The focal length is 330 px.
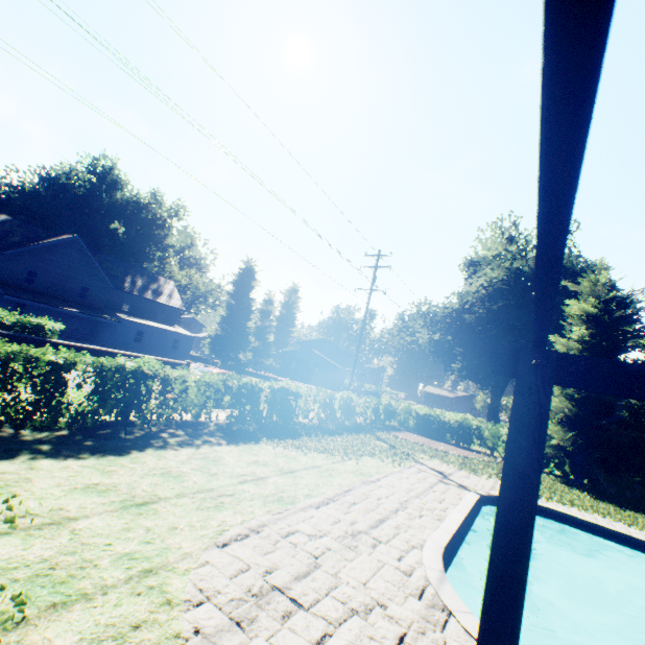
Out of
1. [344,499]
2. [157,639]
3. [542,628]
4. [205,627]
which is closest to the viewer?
[157,639]

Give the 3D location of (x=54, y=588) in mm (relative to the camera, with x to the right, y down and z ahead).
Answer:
(-2663, 2649, 3351)

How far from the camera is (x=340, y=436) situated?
49.5 feet

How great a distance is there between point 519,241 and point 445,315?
1039cm

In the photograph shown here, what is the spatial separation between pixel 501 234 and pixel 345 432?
89.8 ft

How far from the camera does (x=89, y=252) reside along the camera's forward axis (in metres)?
39.0

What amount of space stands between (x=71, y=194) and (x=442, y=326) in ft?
193

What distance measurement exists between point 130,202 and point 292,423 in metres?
56.0

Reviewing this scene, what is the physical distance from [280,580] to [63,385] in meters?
6.43

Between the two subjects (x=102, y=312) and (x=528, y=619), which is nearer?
(x=528, y=619)

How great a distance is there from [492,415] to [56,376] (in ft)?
140

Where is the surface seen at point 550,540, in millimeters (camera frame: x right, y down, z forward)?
(7583, 7240, 10963)

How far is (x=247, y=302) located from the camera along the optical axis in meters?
45.9

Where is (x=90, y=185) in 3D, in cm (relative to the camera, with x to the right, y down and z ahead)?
(-3850, -2272, 5605)

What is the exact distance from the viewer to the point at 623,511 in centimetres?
1325

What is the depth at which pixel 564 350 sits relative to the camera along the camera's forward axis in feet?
63.6

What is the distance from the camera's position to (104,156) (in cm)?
5373

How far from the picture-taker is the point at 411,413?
1000 inches

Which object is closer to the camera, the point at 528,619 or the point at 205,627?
the point at 205,627

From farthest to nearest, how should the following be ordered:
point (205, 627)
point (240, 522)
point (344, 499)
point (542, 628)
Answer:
point (542, 628), point (344, 499), point (240, 522), point (205, 627)

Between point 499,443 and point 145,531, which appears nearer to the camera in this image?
point 145,531

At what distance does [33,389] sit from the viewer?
7044 mm

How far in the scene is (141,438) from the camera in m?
8.53
